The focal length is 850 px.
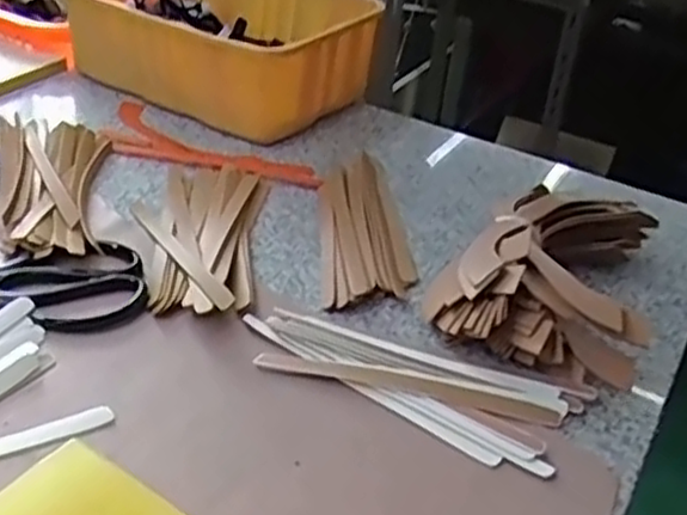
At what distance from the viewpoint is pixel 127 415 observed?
0.509m

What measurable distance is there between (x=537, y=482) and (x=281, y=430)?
155 mm

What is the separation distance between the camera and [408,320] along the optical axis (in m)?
0.619

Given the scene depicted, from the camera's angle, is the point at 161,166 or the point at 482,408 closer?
the point at 482,408

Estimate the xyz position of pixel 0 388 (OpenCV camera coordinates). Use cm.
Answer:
(-21.2, 8.1, 51.8)

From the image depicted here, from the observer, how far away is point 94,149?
76.0 cm

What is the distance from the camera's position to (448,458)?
51.2 cm

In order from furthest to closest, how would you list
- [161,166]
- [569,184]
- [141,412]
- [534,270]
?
[569,184], [161,166], [534,270], [141,412]

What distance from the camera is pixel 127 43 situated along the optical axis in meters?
0.846

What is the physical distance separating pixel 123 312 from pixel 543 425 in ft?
0.960

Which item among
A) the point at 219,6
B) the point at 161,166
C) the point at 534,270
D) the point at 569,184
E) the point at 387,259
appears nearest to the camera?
the point at 534,270

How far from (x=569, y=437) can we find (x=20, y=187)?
1.560 ft

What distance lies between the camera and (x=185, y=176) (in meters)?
0.758

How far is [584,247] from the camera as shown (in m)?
0.682

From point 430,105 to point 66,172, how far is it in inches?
51.07

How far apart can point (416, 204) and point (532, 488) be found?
0.331 metres

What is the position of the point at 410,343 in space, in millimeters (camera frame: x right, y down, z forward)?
(47, 61, 598)

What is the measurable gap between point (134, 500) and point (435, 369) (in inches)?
8.76

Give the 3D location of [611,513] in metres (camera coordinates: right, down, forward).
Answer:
(0.154, 0.147, 0.488)

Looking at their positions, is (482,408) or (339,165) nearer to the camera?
(482,408)

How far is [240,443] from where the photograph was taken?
19.43 inches

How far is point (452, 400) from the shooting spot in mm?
541

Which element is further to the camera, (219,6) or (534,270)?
(219,6)
